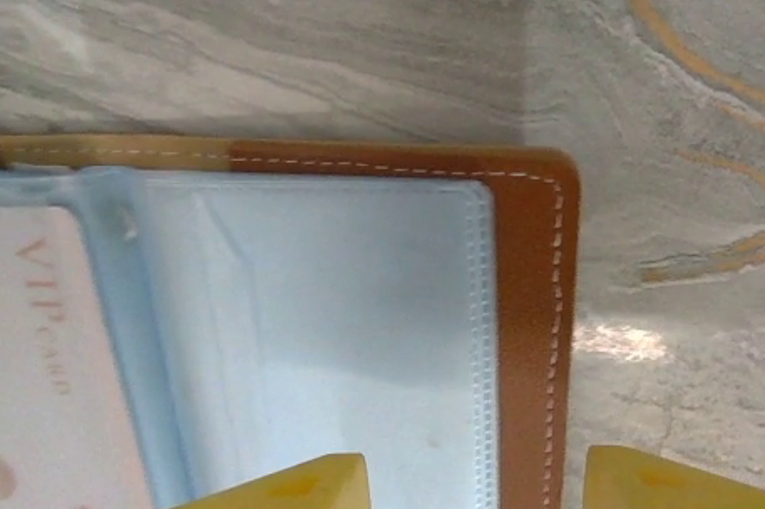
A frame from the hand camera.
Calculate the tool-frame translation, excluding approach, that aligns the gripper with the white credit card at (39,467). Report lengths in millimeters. left by 90; down by 28
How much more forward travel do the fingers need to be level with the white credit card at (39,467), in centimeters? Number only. 3.1
